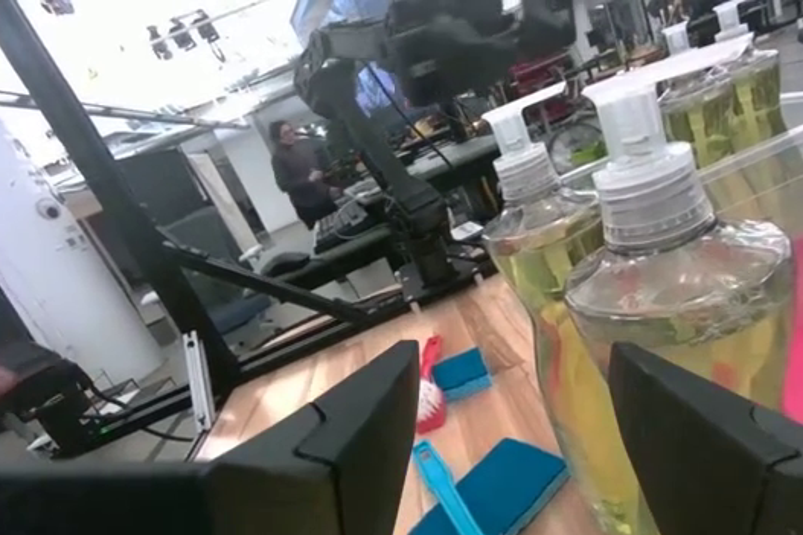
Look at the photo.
how far forward must the claw go to be level with the standing bottles located at (668, 305)
(Unit: millimetres) Use a full sentence.
=> Counting only the direction the gripper points, the standing bottles located at (668, 305) is ahead of the jaw tips by 23 mm.
sideways + vertical offset from gripper axis to the standing bottles located at (668, 305)
(Unit: millimetres) Use a full sentence.
=> You point straight at the standing bottles located at (668, 305) after moving 41 mm to the right and 3 mm up.
